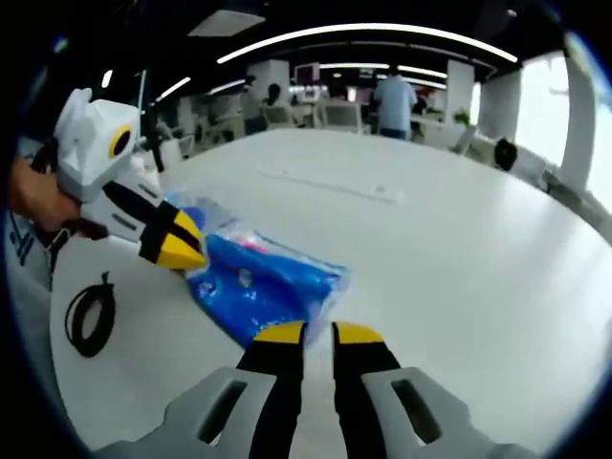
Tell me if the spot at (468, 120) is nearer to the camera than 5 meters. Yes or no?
Yes
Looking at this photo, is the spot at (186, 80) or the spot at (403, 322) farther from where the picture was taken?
The spot at (186, 80)
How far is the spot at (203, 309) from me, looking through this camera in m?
About 0.159 meters
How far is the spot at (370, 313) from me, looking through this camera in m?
About 0.157 meters
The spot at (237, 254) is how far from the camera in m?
About 0.166 meters
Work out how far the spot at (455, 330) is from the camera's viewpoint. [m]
About 0.131 meters
